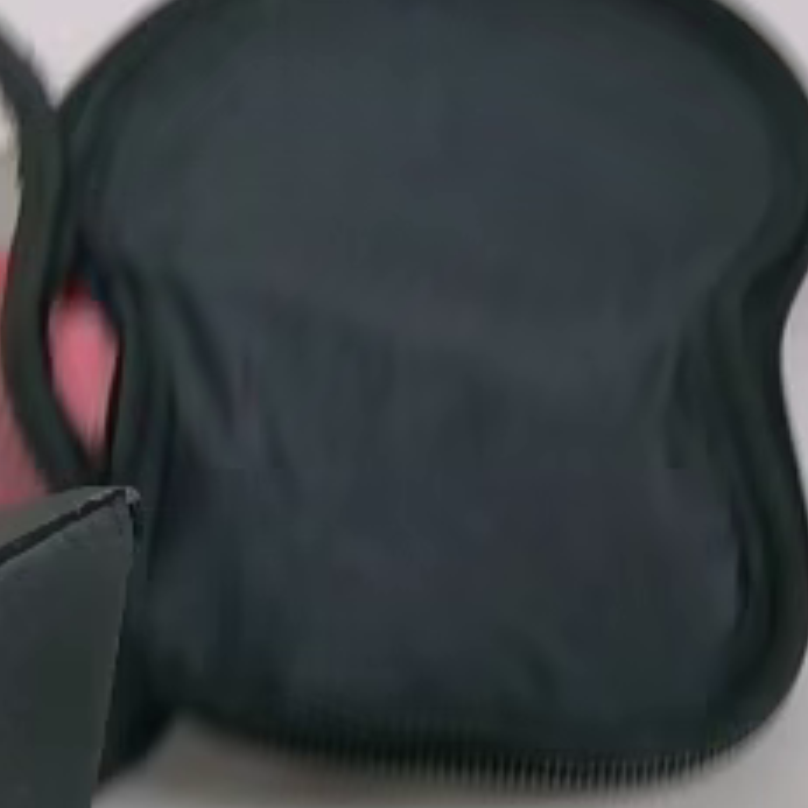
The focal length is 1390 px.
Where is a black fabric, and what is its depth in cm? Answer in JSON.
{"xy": [438, 218], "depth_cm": 28.5}
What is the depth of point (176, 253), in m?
0.276
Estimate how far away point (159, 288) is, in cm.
26.8
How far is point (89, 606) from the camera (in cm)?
9.4
